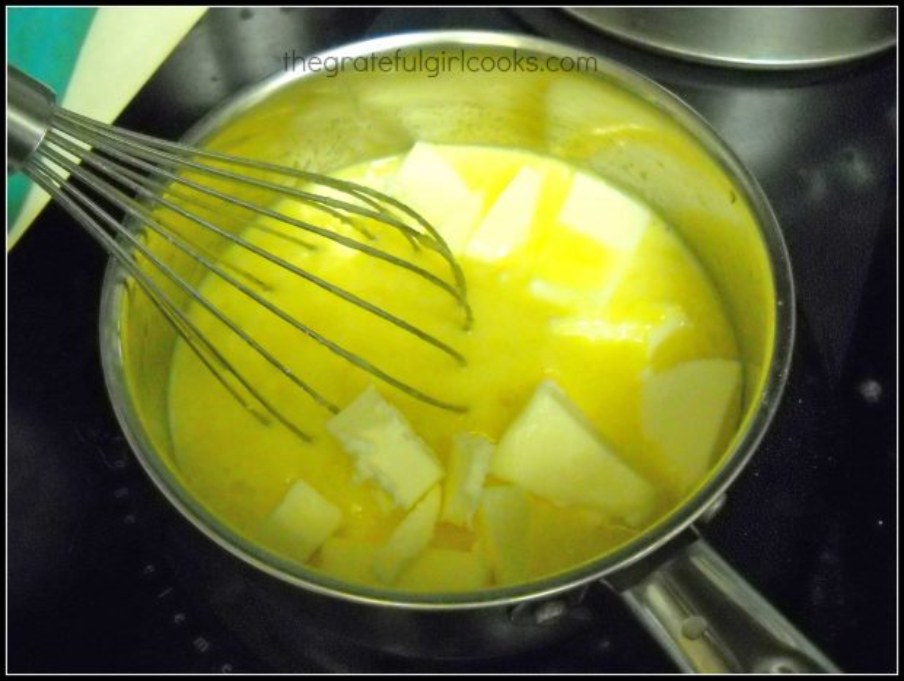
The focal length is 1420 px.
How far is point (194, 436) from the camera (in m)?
0.378
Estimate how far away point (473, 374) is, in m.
0.381
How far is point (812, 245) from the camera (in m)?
0.391
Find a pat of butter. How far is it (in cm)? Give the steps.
Pixel: (569, 461)
Edges: (512, 423), (649, 515)
Size in pixels = √((649 - 512)² + (515 - 423)²) = 165 px
Physical size ≈ 4.1 cm
Depth = focal length · physical size / size in pixels = 1420 · 4.1 / 165 = 35.3 cm
